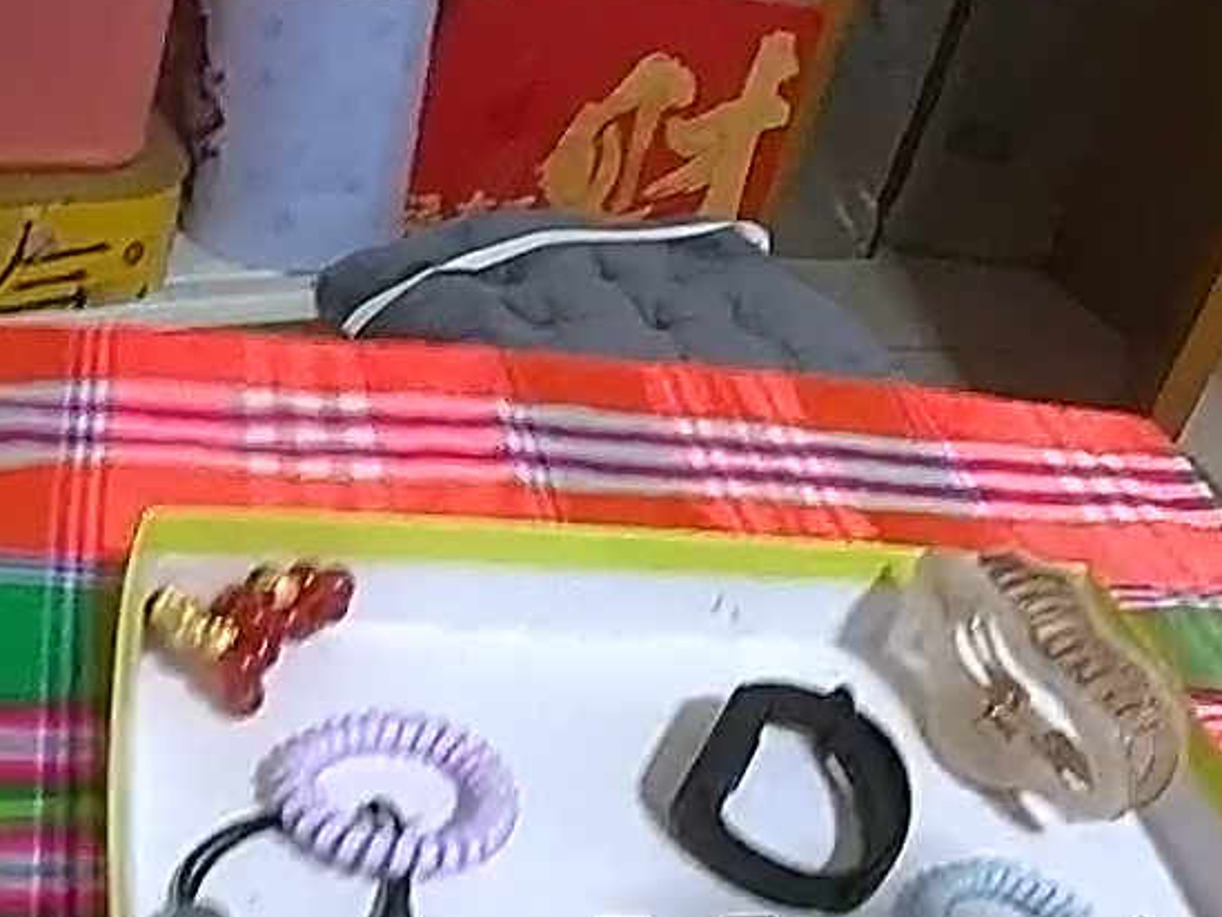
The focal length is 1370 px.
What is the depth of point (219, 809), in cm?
28.8
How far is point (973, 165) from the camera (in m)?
2.03
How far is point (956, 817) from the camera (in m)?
0.35
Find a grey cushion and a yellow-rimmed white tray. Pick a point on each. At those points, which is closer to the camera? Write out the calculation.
Grey cushion: at (704, 294), depth ≈ 104.1 cm
Yellow-rimmed white tray: at (593, 657), depth ≈ 36.5 cm
Depths: 36.5 < 104.1
Closer: yellow-rimmed white tray
